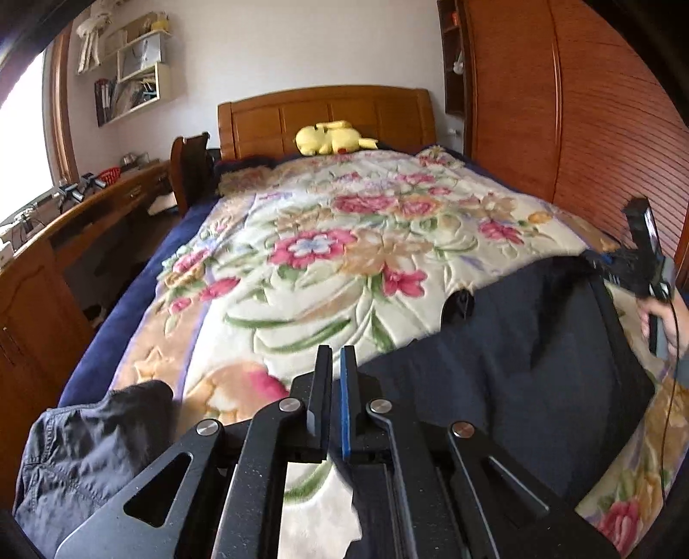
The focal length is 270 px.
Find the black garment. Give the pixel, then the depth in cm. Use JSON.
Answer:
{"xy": [516, 370], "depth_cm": 23.6}

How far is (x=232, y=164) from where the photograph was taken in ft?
4.26

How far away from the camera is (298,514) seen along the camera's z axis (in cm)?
18.8

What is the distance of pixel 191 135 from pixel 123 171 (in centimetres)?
56.0

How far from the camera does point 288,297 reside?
0.47 metres

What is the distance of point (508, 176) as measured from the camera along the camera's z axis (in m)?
1.09

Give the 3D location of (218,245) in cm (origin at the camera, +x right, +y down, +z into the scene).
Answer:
(-33.0, -11.9, 67.5)

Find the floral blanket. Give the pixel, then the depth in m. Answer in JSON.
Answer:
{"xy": [344, 258], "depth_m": 0.565}

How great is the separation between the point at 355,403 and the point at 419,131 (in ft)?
6.41

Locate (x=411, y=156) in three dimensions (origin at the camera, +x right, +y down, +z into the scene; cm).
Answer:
(41.4, -73.8, 131.5)

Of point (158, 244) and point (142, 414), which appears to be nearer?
point (142, 414)

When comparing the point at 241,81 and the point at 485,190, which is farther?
the point at 241,81

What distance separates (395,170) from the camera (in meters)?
1.19

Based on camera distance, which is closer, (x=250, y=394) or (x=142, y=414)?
(x=142, y=414)

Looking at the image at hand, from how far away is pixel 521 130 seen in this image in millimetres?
888

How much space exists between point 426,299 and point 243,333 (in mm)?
312

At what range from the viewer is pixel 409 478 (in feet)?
0.17

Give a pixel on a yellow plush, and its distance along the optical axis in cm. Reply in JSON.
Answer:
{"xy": [331, 138], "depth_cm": 133.5}

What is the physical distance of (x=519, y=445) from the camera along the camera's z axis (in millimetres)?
175

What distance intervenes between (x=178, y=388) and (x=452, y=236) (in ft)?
2.17
